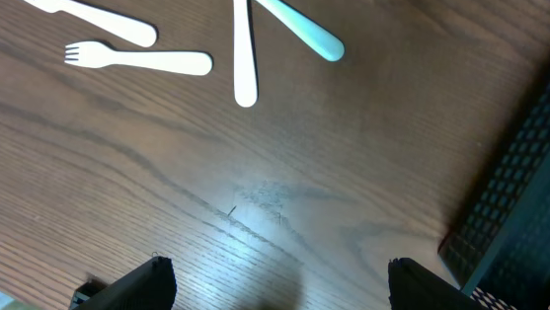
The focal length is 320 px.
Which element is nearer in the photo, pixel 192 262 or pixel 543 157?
pixel 543 157

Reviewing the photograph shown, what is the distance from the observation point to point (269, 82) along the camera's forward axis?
1.053 feet

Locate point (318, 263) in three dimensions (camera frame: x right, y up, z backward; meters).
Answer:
(0.045, -0.111, -0.327)

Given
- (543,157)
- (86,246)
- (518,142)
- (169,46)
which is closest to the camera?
(543,157)

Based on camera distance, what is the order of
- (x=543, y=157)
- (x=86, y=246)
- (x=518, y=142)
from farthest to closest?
(x=86, y=246) → (x=518, y=142) → (x=543, y=157)

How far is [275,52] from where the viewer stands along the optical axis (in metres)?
0.319

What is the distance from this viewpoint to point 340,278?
0.325 m

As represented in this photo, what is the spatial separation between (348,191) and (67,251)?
1.033 ft

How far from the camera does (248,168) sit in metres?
0.328

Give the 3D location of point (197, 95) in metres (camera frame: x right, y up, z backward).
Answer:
(-0.078, 0.061, -0.329)

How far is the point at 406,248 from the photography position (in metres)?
0.316

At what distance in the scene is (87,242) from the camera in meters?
0.352

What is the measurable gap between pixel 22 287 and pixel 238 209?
272mm

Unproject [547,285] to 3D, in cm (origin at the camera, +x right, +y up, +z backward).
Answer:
(25.6, -12.3, -29.3)

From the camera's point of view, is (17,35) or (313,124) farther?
(17,35)

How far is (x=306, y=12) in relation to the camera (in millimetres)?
314

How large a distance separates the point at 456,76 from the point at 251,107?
0.199m

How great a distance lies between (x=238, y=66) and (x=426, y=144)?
0.653 ft

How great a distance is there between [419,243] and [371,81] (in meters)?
0.167

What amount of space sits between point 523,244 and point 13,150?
538mm

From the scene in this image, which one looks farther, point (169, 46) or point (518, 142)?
point (169, 46)

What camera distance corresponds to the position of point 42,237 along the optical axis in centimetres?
35.7

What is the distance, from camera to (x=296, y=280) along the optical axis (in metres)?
0.330
